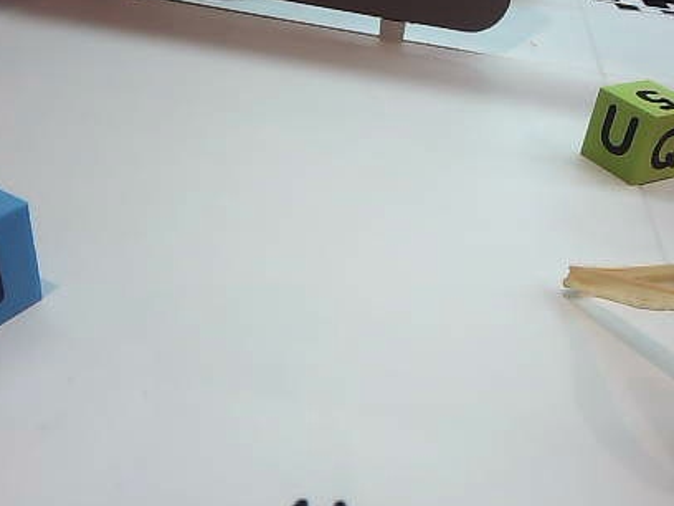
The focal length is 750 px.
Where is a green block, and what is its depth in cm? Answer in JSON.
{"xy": [643, 124], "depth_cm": 49.6}
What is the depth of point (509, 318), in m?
0.372
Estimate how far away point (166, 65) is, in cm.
58.2
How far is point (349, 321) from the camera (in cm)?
35.2
